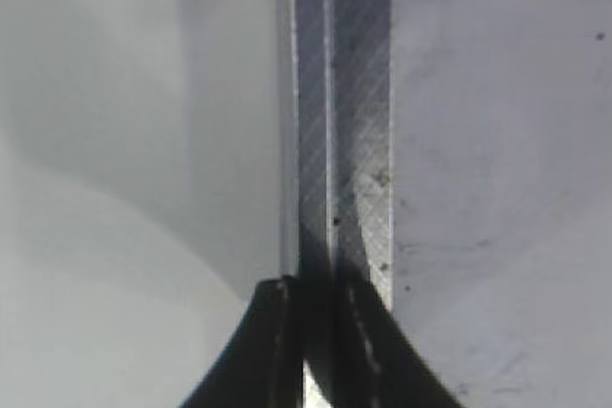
<question>In this image, how far are the gripper's fingertips from the frame strip located at (318, 289)?</question>
<answer>roughly 1.1 cm</answer>
